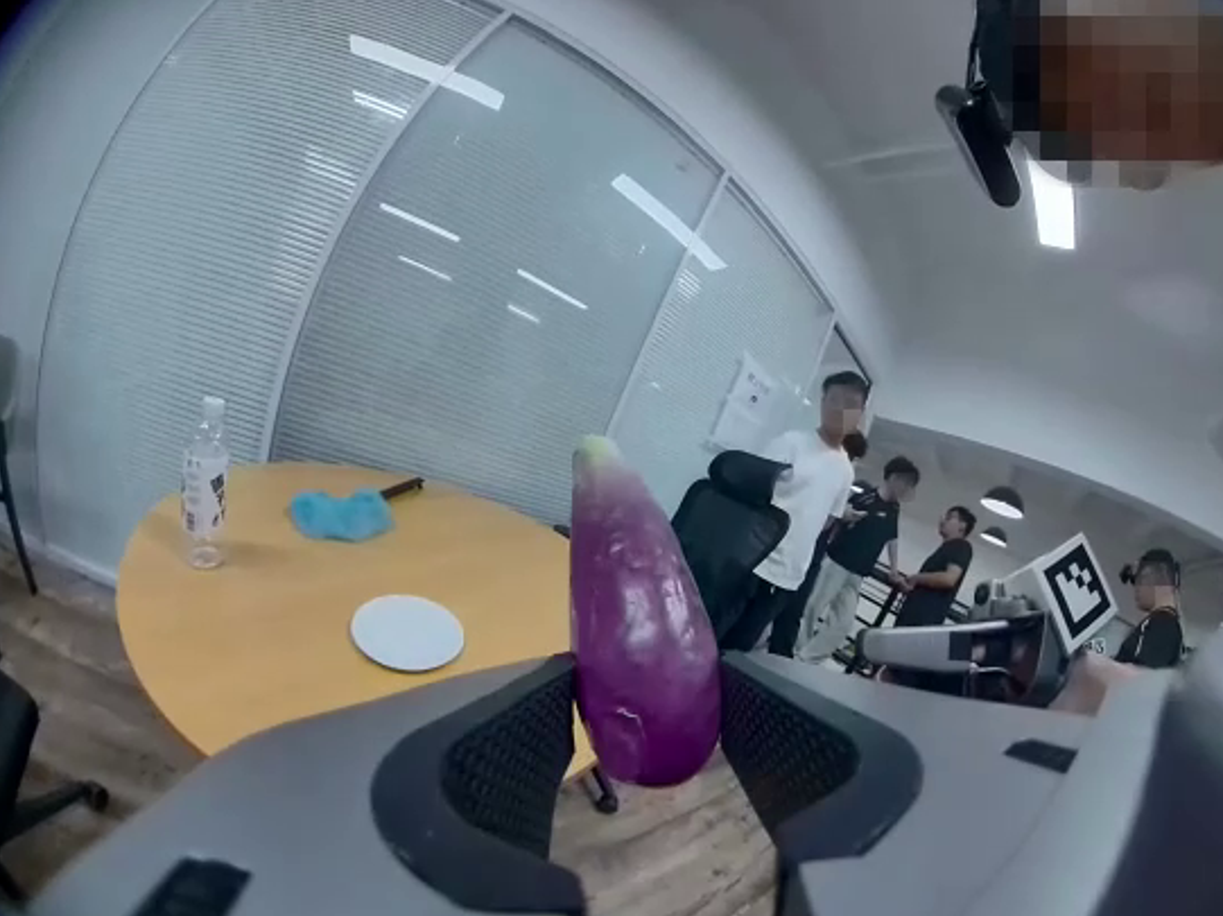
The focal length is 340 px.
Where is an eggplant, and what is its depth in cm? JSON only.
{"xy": [636, 625], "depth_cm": 10.4}
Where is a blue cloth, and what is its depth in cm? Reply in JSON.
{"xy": [337, 510], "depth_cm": 51.3}
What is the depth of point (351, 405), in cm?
80.8
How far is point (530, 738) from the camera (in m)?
0.078
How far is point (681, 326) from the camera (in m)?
1.319
